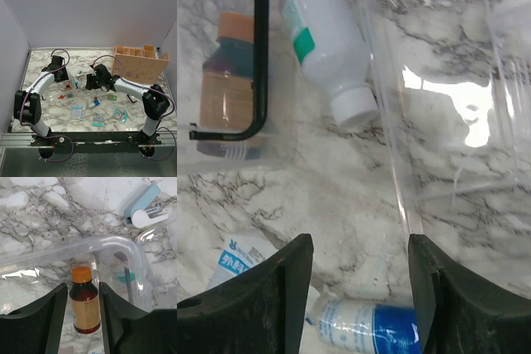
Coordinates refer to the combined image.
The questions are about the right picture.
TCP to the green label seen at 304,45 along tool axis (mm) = 114
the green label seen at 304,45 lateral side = left
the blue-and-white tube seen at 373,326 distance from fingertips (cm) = 10
